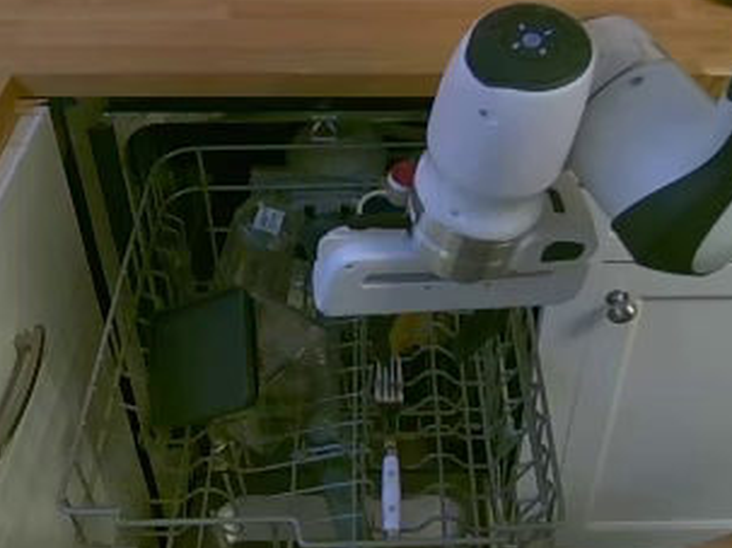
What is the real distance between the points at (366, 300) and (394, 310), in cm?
2.8
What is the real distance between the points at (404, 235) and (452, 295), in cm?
6.9
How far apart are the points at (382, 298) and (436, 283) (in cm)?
4.0
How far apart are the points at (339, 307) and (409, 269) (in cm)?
6.3
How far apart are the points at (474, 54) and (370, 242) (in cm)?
17.0
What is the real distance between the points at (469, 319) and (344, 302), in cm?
11.7
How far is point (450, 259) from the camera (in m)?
0.625
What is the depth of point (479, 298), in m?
0.702
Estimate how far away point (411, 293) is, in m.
0.686
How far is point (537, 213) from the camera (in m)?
0.614
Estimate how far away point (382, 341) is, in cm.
74.6
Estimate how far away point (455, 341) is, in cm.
78.5
